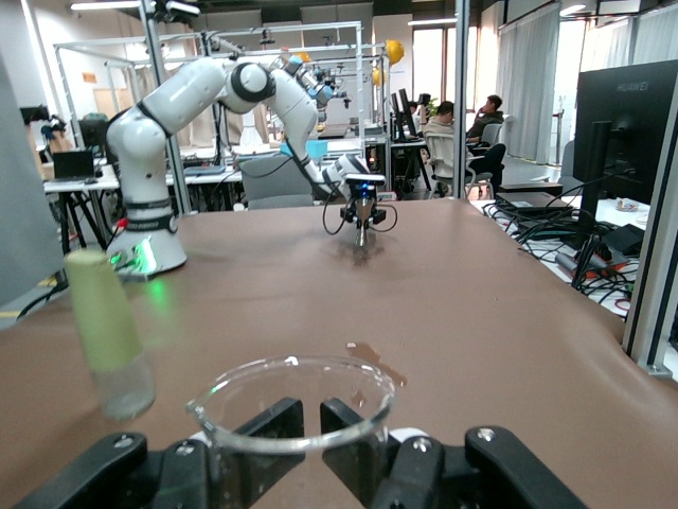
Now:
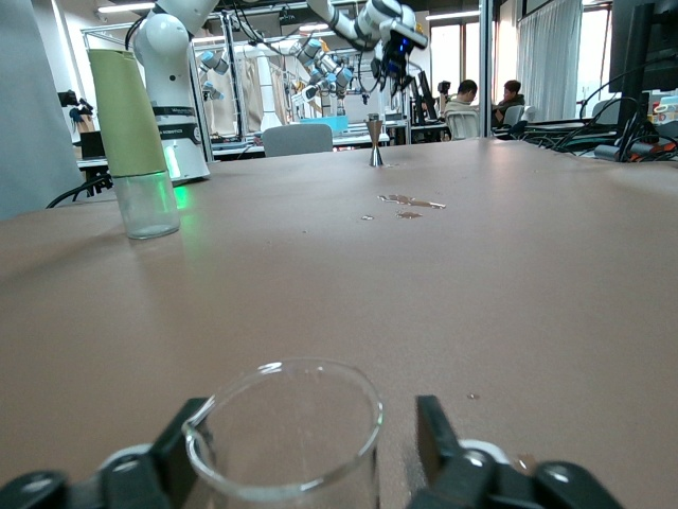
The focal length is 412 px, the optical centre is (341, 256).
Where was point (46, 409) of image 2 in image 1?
out of view
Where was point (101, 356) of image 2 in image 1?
out of view
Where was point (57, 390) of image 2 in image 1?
out of view
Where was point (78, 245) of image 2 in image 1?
[56, 426]
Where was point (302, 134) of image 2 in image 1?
[281, 165]
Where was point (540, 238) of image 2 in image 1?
hidden
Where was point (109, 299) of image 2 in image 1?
out of view
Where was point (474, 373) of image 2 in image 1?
out of view
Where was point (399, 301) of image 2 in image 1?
out of view
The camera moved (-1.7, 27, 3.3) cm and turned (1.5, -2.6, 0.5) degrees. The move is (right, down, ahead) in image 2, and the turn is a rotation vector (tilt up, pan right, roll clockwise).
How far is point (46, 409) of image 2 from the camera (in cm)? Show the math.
In image 1: out of view, so can't triangulate
Depth by eye ≈ 21.6 cm
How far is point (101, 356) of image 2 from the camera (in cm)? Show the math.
In image 1: out of view, so can't triangulate
Depth by eye ≈ 26.3 cm
